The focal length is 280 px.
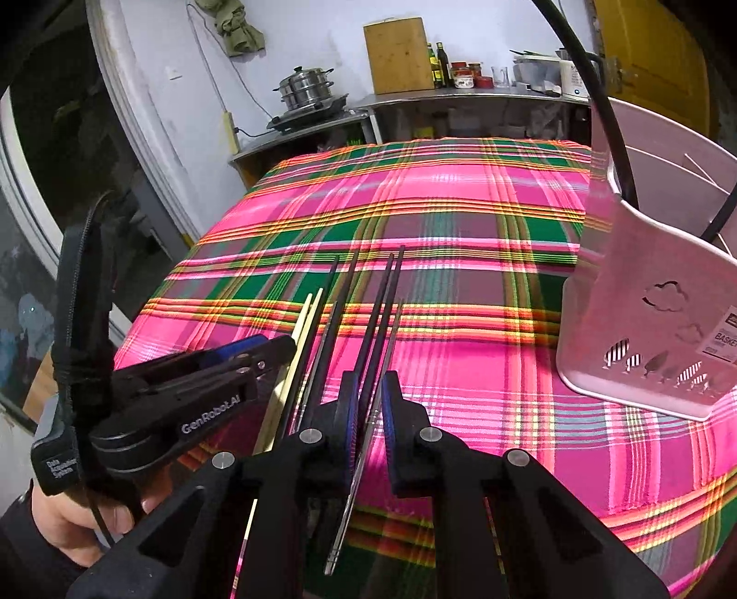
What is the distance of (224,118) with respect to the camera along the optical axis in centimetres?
101.8

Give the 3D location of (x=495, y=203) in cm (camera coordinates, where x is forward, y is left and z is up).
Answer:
(25.3, -13.2, 10.8)

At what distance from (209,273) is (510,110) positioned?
1.49 meters

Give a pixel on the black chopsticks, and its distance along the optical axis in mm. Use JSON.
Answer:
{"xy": [379, 303], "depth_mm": 206}

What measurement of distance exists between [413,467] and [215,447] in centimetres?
15.5

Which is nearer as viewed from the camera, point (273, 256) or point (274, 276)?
point (274, 276)

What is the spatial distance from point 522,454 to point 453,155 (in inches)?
16.63

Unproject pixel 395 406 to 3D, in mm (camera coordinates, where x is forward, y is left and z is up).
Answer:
(94, -10, -34)

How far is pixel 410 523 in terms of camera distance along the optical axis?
0.11 m

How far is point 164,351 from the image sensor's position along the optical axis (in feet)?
0.79

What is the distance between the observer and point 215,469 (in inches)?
2.33

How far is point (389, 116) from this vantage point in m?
1.15

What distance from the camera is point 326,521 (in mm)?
115

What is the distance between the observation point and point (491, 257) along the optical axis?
0.21m

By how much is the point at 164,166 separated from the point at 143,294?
4.983 ft

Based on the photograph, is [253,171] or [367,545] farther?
[253,171]

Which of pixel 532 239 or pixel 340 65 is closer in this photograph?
pixel 532 239

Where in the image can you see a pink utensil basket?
[654, 295]

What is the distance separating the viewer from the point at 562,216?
0.22 metres
